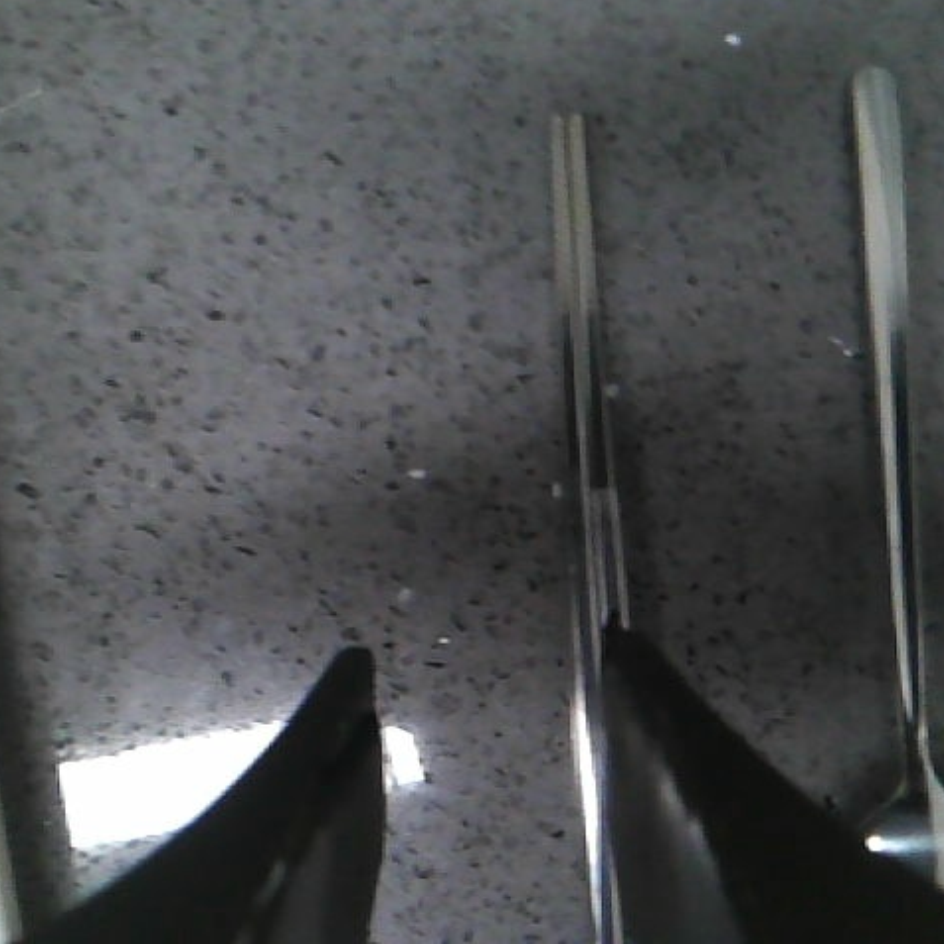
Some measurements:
Prompt: In a list sorted by decreasing x-coordinate, would an object exactly at the image centre come before or after the slim shiny metal handle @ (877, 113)?
Response: After

Prompt: If the slim shiny metal handle is the target, which direction of camera turn would correct the aim, right or left?
Response: Right

